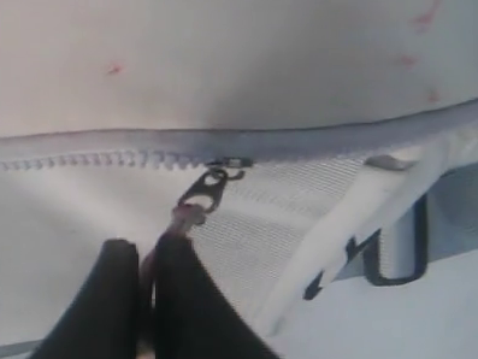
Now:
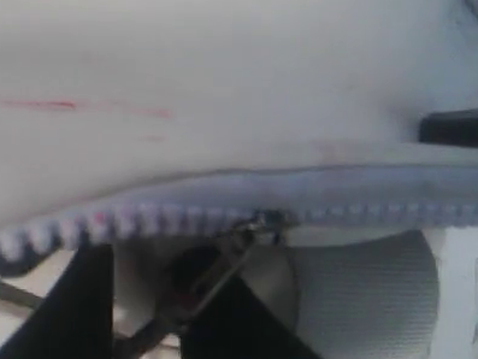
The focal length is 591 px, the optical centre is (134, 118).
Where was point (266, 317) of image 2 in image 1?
on the gripper
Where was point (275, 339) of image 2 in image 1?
on the gripper
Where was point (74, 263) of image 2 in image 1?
on the gripper
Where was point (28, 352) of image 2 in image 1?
on the gripper
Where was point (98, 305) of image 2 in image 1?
on the gripper
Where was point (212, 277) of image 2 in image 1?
on the gripper
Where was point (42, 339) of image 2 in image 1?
on the gripper
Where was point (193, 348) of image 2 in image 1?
on the gripper
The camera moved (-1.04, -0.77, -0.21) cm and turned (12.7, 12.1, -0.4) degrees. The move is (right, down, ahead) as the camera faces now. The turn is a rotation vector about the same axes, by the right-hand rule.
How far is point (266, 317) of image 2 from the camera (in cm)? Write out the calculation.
Same point in image 1: it moves with the camera, so can't triangulate
Depth ≈ 8.5 cm
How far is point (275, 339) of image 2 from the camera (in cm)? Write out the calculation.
Same point in image 1: it moves with the camera, so can't triangulate
Depth ≈ 8.1 cm
